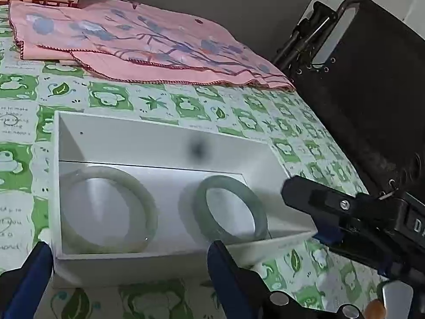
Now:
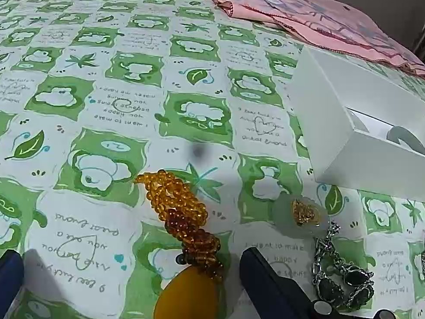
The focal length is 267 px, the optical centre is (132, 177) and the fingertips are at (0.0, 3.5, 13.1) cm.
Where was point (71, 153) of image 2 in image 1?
out of view
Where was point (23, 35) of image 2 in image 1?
out of view
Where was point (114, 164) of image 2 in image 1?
out of view
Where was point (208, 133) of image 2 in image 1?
out of view
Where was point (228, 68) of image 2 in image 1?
out of view
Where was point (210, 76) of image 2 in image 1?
out of view
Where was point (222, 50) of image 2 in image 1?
out of view
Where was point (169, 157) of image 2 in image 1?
out of view
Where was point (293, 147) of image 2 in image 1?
[27, 249]
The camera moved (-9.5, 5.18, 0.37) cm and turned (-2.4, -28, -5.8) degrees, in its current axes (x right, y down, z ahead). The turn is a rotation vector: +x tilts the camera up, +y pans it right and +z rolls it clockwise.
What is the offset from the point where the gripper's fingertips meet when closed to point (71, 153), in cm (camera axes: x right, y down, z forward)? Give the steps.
Match in image 1: out of view, so can't triangulate
Depth ≈ 14.6 cm
Right of the camera = (x - centre x) × depth / focal length = (71 - 132) × 14.6 / 267 = -3.3 cm
Down from the camera = (y - centre y) × depth / focal length = (153 - 177) × 14.6 / 267 = -1.3 cm
Offset = (right, down, depth) - fingertips = (-3.3, -1.3, 14.6) - (0.0, 3.5, 13.1) = (-3.3, -4.8, 1.5) cm
Is that point where the fingertips would close? no
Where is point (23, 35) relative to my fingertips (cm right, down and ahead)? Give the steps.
Match in image 1: out of view, so can't triangulate
Depth ≈ 24.7 cm
Right of the camera ≈ -12.0 cm
Down from the camera ≈ -15.6 cm
Offset = (right, down, depth) - fingertips = (-12.0, -15.6, 24.7) - (0.0, 3.5, 13.1) = (-12.0, -19.1, 11.6) cm
Is that point where the fingertips would close? no
